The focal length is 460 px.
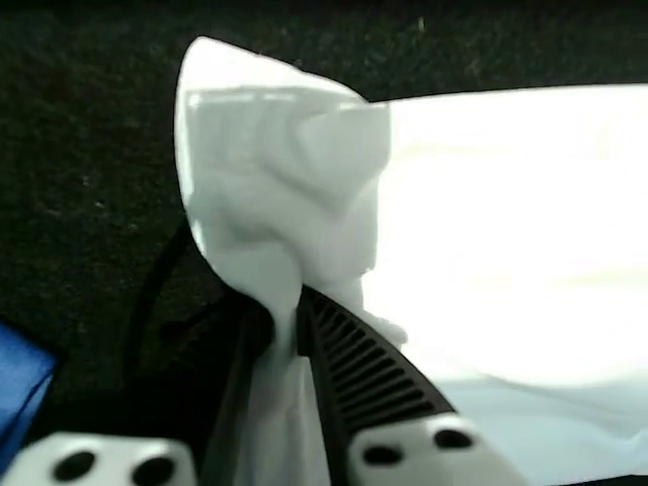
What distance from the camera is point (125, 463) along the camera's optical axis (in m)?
0.08

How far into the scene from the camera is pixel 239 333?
0.419ft

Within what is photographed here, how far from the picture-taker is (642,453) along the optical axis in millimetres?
170

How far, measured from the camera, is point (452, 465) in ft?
0.28

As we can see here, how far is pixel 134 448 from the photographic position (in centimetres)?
8.7

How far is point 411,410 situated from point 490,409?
83 millimetres

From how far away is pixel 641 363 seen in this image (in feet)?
0.53

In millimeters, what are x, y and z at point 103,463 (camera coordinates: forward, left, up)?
(83, 38, -41)

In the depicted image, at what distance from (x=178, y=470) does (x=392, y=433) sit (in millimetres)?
41

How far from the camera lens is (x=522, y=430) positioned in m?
0.17

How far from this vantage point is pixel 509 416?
168 mm

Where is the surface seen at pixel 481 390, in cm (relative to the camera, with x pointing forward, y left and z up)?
(16.6, -6.0, -5.5)

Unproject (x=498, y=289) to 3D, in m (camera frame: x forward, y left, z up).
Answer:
(0.155, -0.062, -0.018)

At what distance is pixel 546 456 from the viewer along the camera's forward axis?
171 millimetres
